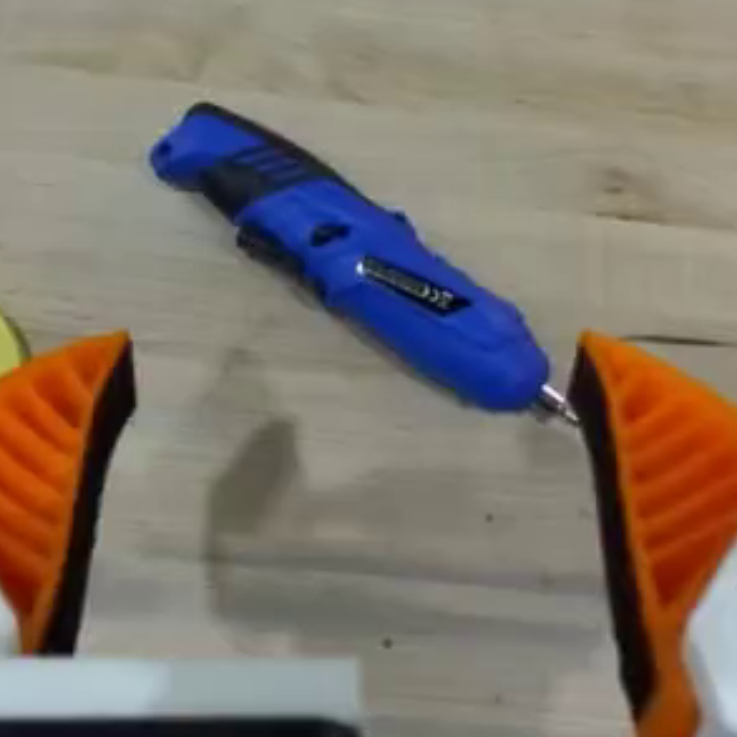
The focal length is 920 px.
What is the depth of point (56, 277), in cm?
43.6
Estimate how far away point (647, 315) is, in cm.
45.0
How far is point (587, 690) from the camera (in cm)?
41.0
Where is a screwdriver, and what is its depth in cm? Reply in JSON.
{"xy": [353, 262], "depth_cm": 40.5}
